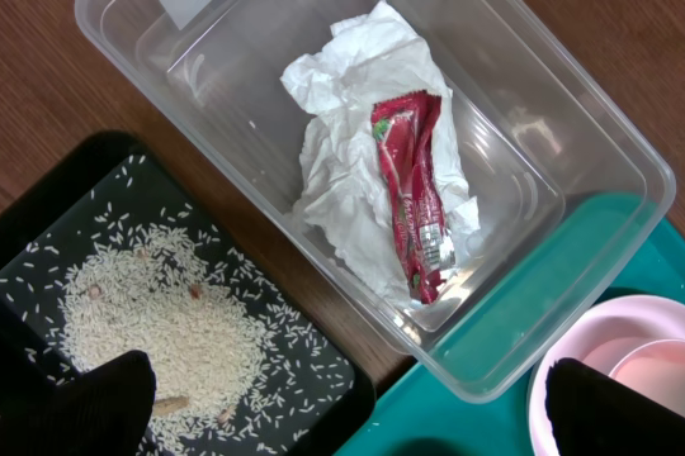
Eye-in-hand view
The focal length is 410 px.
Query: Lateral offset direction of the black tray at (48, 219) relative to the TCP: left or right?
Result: left
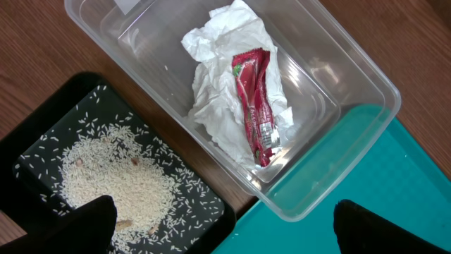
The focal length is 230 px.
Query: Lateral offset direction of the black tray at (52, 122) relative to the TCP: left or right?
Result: left
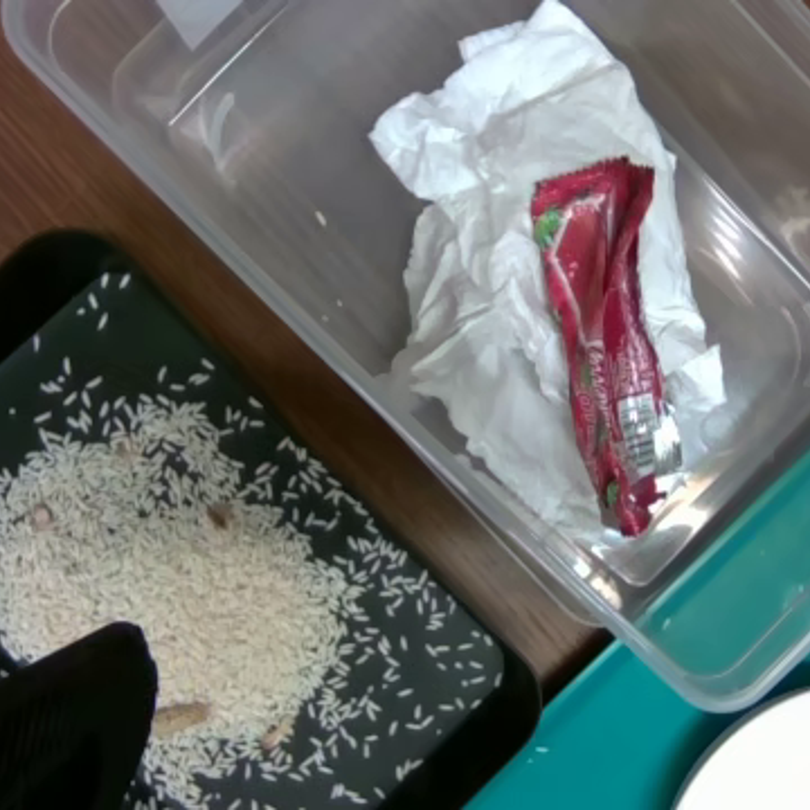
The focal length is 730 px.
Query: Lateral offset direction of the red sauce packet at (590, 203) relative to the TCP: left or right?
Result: right
